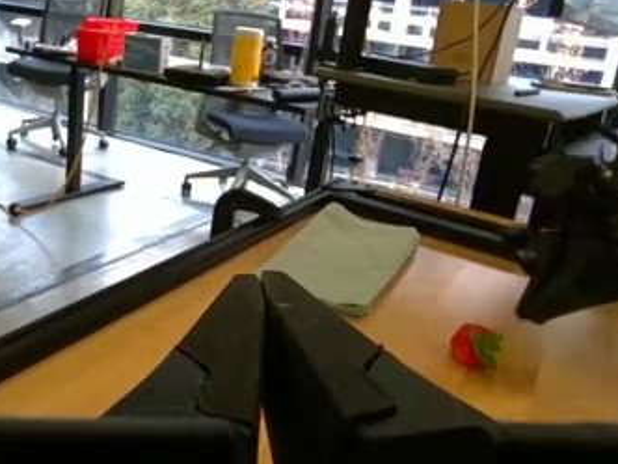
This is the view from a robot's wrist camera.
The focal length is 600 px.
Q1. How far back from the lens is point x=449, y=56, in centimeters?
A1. 123.7 cm, roughly.

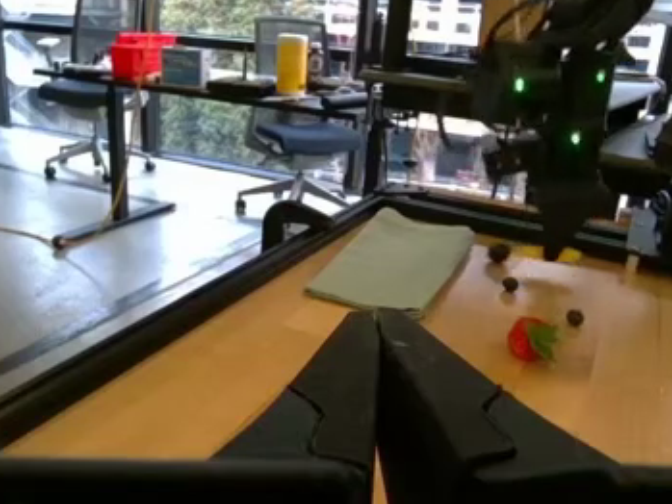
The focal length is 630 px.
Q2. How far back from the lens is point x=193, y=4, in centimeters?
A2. 330.6 cm, roughly.

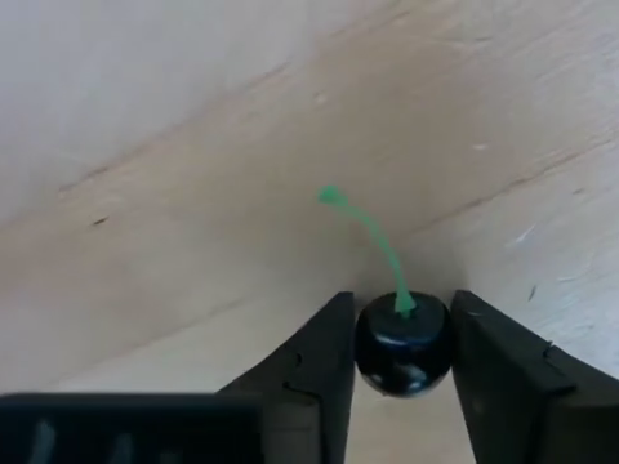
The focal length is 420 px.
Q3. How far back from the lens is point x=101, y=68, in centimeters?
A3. 10.1 cm, roughly.

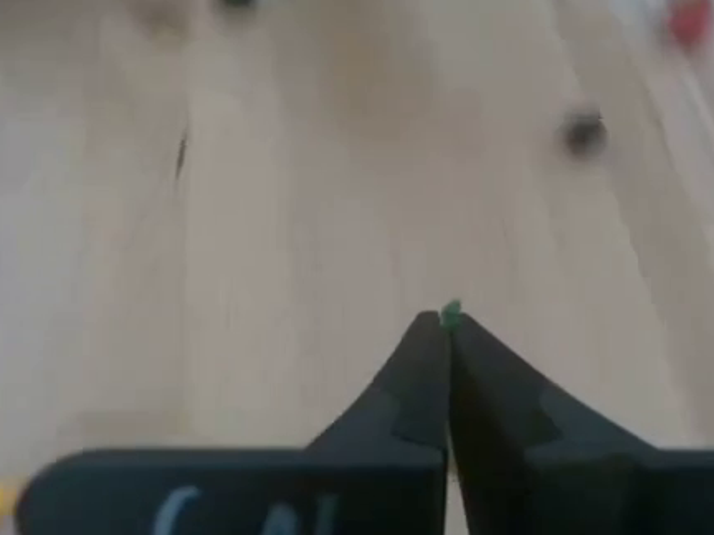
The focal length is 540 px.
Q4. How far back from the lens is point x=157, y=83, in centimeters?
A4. 27.0 cm, roughly.

